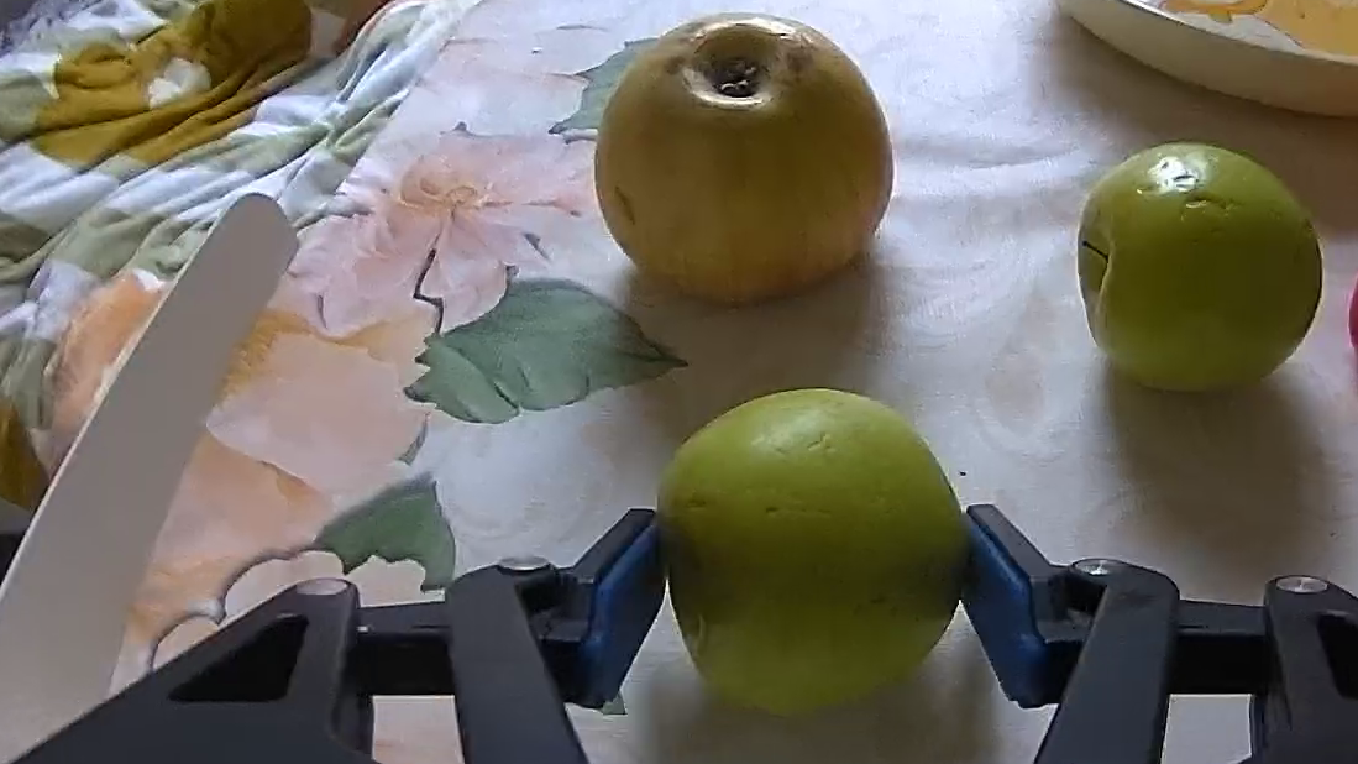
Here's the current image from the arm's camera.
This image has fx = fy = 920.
Query: Imagine walking toward the camera from a point far beyond both objects along its line of sight. Which would you reach second, the yellow apple at pixel x=743, y=155 or the small green apple at pixel x=811, y=547?
Result: the small green apple
Query: Making a collage where they overlap and the real depth order is kept, which of the small green apple at pixel x=811, y=547 or the yellow apple at pixel x=743, y=155 goes behind?
Result: the yellow apple
